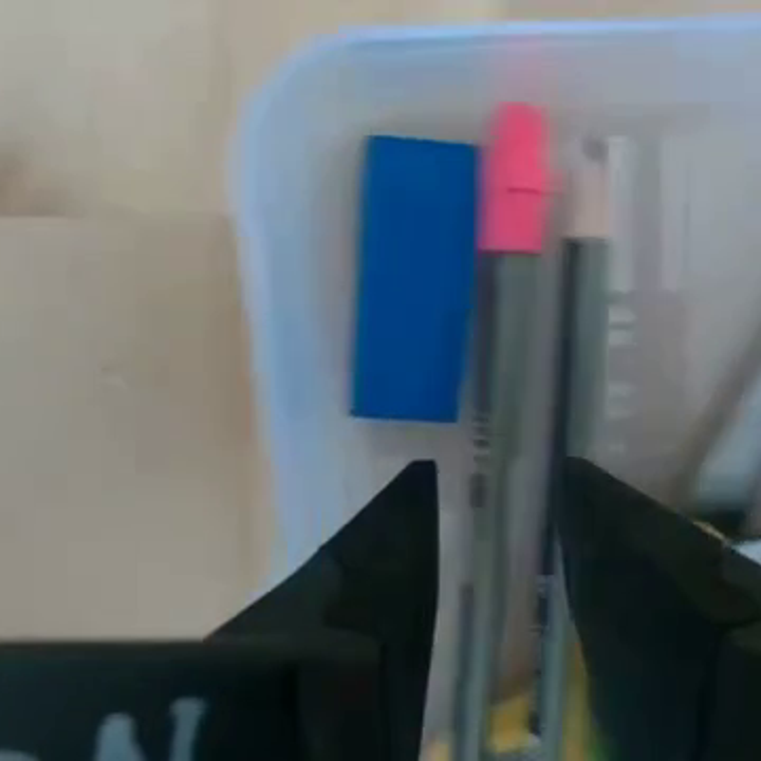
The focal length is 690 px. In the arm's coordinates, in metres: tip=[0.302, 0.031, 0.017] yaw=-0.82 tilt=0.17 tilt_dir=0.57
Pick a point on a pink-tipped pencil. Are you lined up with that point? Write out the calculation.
Pink-tipped pencil: pixel (508, 318)
Spot straight below the gripper: (495, 472)
Error right in the picture ≈ 0.003 m
Error up in the picture ≈ 0.028 m
Picture right, in the arm's axes = (cos(yaw), sin(yaw)) = (cos(-0.82), sin(-0.82)) = (0.682, -0.731)
Picture up, in the arm's axes = (-sin(yaw), cos(yaw)) = (0.731, 0.682)
Move = error right × picture right + error up × picture up = 0.003 × (0.682, -0.731) + 0.028 × (0.731, 0.682) = (0.023, 0.017) m
New position = tip + move = (0.302, 0.031) + (0.023, 0.017) = (0.325, 0.048) m
Length of the move = √(0.023² + 0.017²) = 0.029 m
Lined up (within 0.02 m)? 0.029 ≥ 0.02, so no
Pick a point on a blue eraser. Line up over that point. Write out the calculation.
Blue eraser: pixel (413, 275)
Spot straight below the gripper: (495, 472)
Error right in the picture ≈ -0.014 m
Error up in the picture ≈ 0.033 m
Picture right, in the arm's axes = (cos(yaw), sin(yaw)) = (cos(-0.82), sin(-0.82)) = (0.682, -0.731)
Picture up, in the arm's axes = (-sin(yaw), cos(yaw)) = (0.731, 0.682)
Move = error right × picture right + error up × picture up = -0.014 × (0.682, -0.731) + 0.033 × (0.731, 0.682) = (0.015, 0.033) m
New position = tip + move = (0.302, 0.031) + (0.015, 0.033) = (0.317, 0.064) m
Length of the move = √(0.015² + 0.033²) = 0.036 m
Lined up to begin with (within 0.02 m)? 0.036 ≥ 0.02, so no
